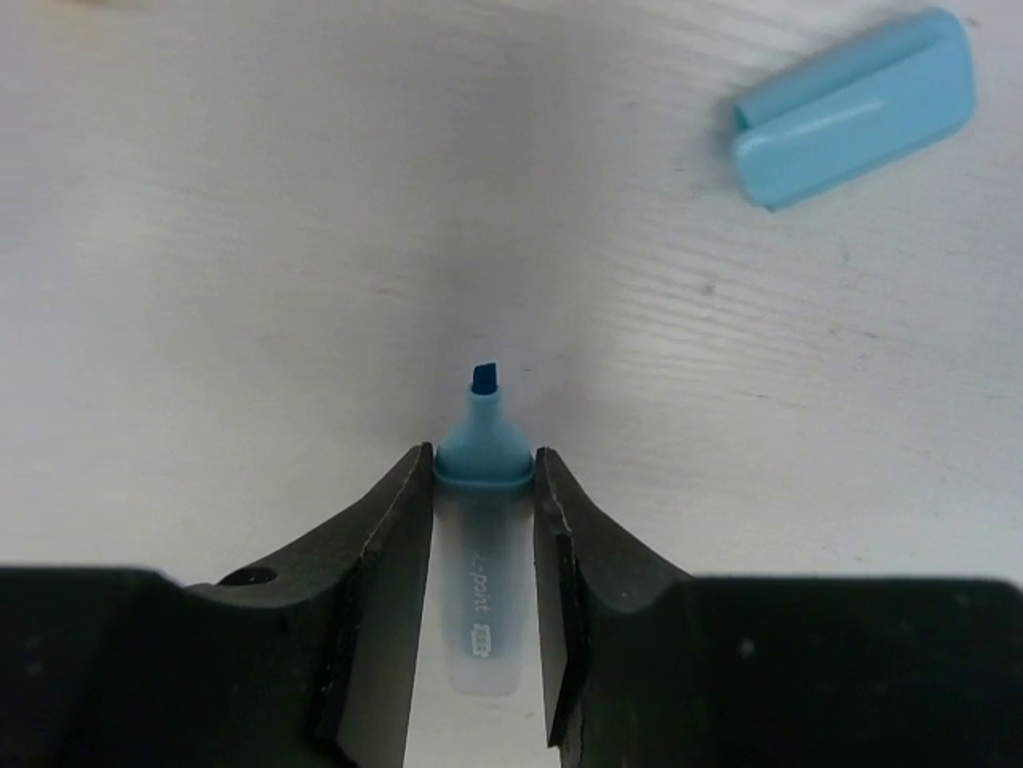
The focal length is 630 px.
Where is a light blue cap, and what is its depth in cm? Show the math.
Pixel: (855, 108)
Opposite edges: (827, 50), (878, 166)
Size in the image = sqrt((878 - 827)^2 + (166 - 50)^2) = 127 px
Actual size: about 2.4 cm
Distance from the camera = focal length * actual size / size in the image = 630 * 2.4 / 127 = 11.9 cm
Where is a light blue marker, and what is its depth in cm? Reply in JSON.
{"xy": [481, 552], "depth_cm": 14.6}
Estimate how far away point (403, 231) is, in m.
0.144
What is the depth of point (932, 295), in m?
0.143
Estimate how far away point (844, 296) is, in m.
0.145
